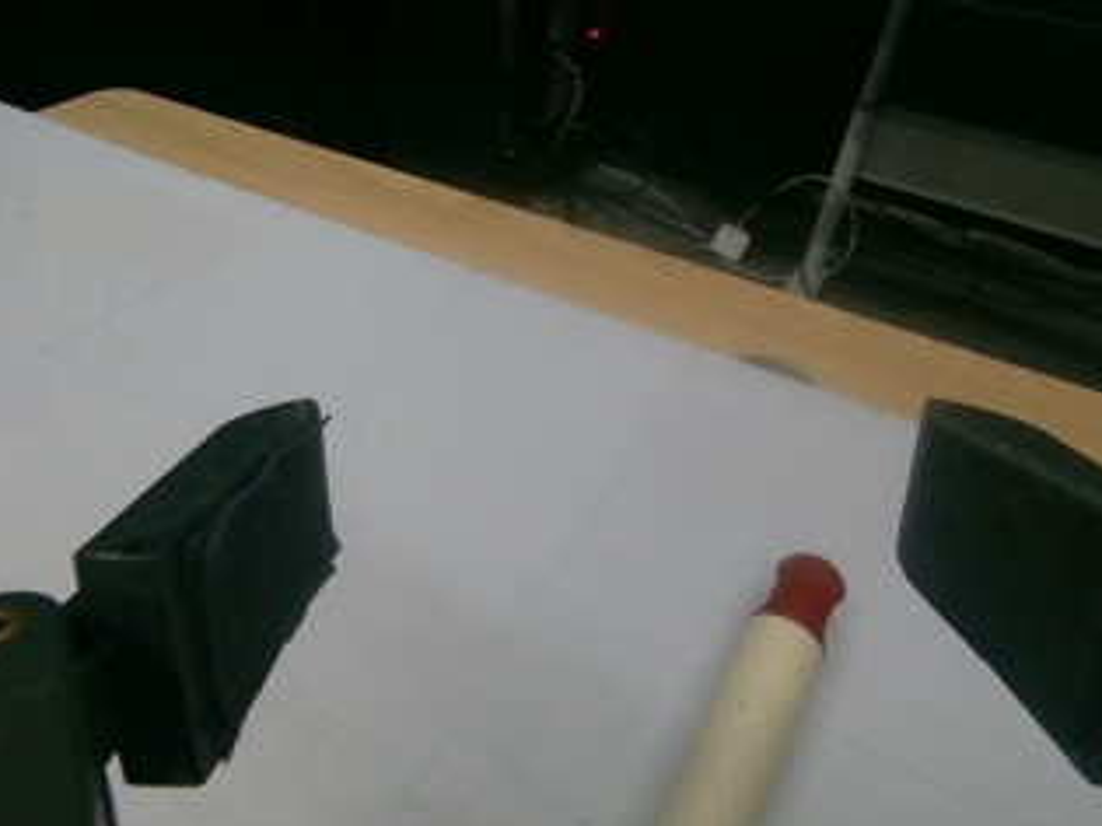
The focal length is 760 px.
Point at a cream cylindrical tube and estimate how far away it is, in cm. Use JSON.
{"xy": [743, 736], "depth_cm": 19.4}
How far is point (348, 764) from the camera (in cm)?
20.3
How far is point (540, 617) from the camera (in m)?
0.240
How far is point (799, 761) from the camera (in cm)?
21.0
